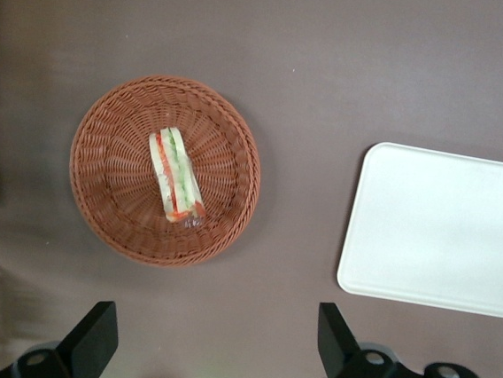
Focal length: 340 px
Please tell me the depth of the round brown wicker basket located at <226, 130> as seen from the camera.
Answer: Approximately 542 millimetres.
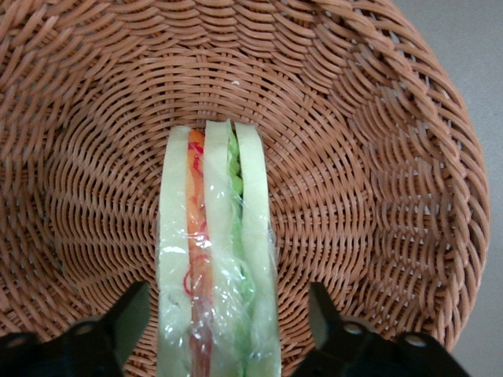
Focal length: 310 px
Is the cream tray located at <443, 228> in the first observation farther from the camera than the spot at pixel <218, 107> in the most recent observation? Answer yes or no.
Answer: Yes.
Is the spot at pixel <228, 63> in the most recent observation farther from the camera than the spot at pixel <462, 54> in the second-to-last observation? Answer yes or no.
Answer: No.
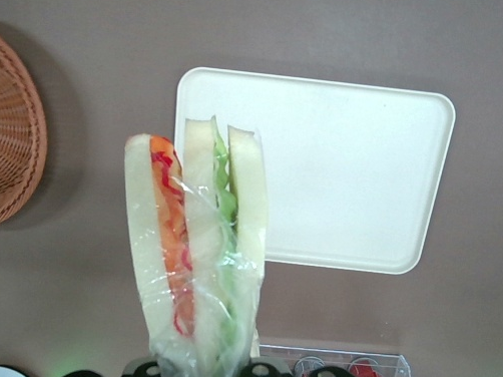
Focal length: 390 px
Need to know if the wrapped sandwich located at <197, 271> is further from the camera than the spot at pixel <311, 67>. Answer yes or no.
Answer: No.
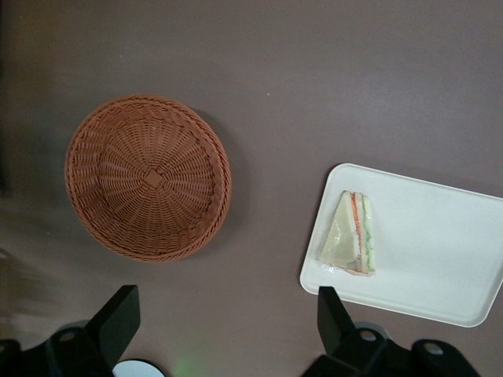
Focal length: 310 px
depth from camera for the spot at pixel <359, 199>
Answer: Approximately 559 millimetres.
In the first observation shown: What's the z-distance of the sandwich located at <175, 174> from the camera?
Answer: Approximately 487 millimetres.
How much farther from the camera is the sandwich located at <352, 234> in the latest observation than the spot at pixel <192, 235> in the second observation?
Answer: 448 millimetres.
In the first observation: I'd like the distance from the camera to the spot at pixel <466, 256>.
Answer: Approximately 596 millimetres.
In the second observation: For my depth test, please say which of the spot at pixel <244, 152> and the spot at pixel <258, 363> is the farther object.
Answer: The spot at pixel <244, 152>.
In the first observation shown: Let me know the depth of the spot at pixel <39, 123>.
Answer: Approximately 563 millimetres.
